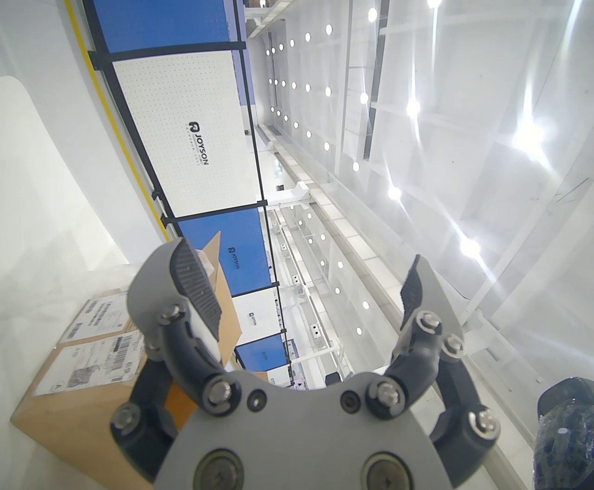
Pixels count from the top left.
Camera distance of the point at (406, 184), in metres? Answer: 5.478m.
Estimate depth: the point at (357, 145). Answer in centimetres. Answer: 696.5cm.
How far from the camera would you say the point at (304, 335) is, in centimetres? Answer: 701.0cm.
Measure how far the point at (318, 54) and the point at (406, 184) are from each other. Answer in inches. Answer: 223.9in.
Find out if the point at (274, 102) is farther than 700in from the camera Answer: No.
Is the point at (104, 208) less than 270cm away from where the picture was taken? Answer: Yes.
